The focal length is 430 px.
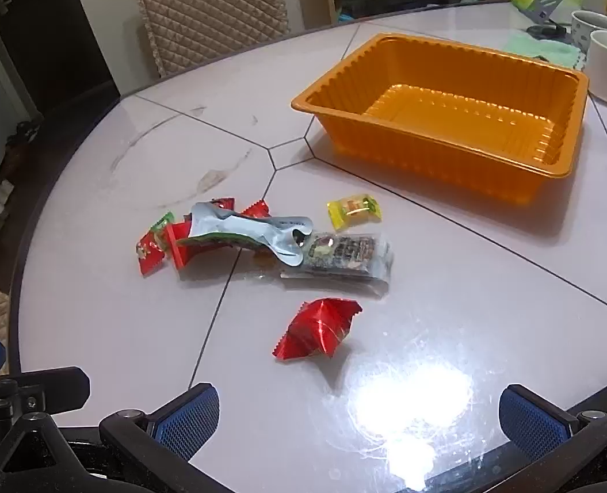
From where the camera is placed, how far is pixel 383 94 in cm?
52.0

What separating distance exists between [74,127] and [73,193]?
2.314 m

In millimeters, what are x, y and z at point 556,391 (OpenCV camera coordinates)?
(173, 99, 248)

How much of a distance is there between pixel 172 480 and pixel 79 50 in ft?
10.524

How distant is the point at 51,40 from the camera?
2.369 m

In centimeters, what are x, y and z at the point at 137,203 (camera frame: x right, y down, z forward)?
(-19.7, -5.3, 48.3)

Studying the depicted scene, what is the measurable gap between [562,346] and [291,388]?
203 mm

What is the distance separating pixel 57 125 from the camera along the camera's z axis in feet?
8.323

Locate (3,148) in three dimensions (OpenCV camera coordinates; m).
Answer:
(-2.040, -0.694, 2.329)

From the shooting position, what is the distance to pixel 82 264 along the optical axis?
1.435ft

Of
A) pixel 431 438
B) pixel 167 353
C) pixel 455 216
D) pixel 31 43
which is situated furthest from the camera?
pixel 31 43

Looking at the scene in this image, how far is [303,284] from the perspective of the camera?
35.5 centimetres

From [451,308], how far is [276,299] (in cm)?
14.1

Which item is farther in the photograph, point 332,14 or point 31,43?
point 31,43

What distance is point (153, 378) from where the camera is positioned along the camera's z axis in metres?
0.327

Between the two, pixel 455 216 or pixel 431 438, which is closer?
pixel 431 438

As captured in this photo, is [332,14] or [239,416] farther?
[332,14]

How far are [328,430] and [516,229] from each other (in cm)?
23.4

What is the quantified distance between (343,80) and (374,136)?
0.106 meters

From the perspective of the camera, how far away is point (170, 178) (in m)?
0.499

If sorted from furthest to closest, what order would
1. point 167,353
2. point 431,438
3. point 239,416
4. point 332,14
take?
point 332,14 → point 167,353 → point 239,416 → point 431,438

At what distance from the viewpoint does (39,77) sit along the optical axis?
253.4 centimetres

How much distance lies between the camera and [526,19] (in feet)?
2.185
